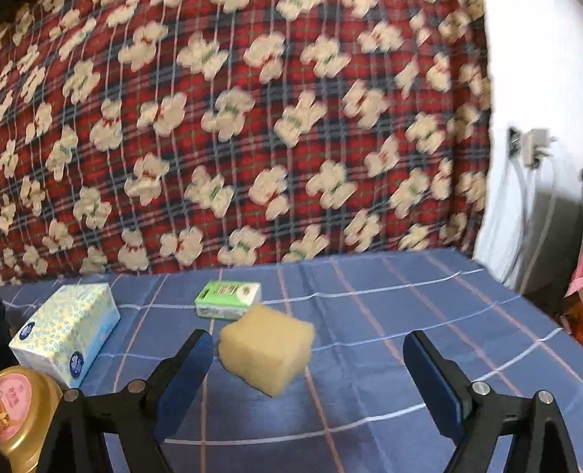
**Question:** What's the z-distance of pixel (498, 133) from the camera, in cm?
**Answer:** 42.3

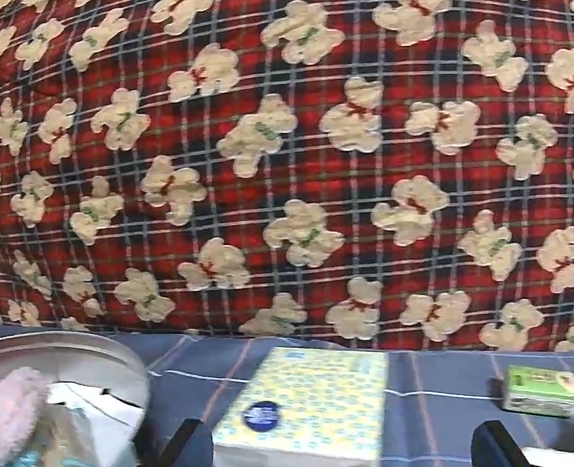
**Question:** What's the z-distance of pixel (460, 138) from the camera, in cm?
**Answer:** 37.6

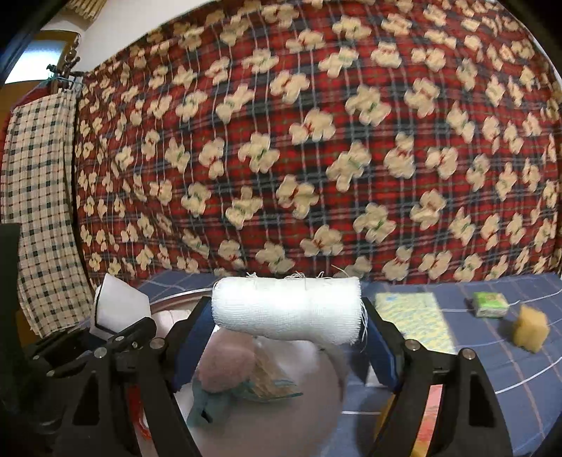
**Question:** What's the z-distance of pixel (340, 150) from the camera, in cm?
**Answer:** 32.5

